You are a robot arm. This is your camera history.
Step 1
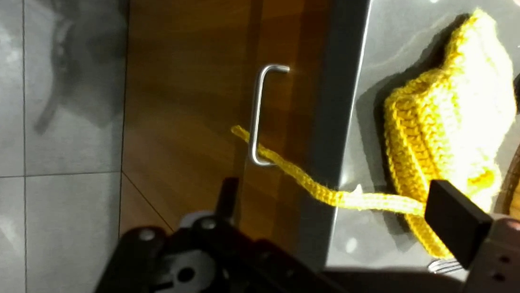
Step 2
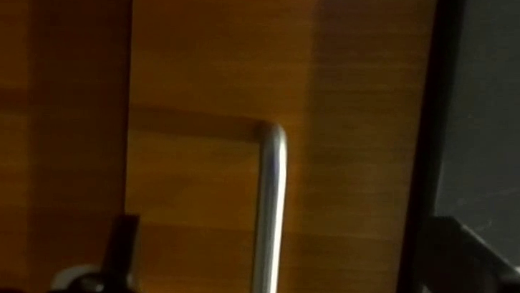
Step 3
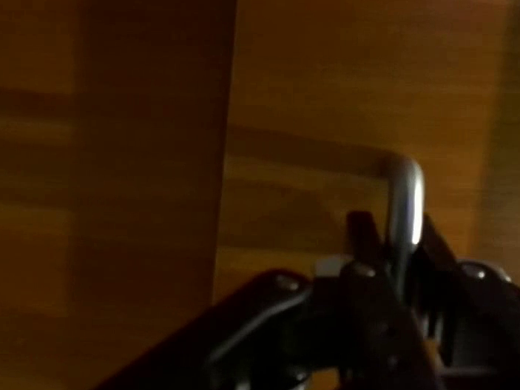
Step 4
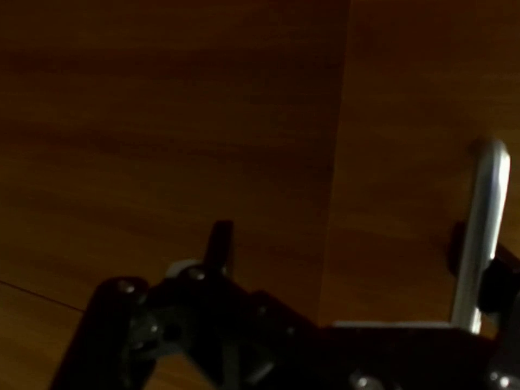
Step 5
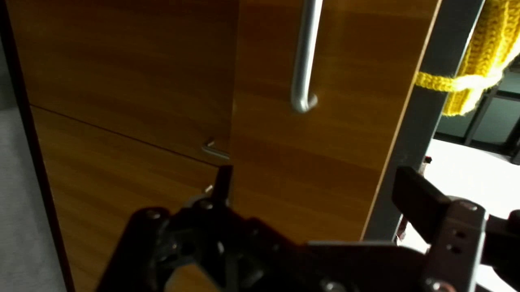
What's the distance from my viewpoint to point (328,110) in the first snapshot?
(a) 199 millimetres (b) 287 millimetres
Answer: b
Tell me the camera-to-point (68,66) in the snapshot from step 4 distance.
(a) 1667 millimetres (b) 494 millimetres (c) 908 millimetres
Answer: b
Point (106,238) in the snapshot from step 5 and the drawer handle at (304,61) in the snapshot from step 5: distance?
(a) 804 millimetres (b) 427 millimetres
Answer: a
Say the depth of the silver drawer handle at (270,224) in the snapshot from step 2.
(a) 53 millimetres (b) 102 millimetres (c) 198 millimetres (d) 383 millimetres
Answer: c
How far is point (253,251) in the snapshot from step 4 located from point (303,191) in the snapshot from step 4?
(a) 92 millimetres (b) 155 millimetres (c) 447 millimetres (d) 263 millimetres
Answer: a
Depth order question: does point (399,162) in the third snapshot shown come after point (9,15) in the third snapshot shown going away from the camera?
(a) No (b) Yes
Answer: a
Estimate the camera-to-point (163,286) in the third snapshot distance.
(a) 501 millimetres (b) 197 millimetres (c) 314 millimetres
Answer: b
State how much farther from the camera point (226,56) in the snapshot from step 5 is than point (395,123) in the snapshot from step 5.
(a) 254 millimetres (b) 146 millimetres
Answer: a
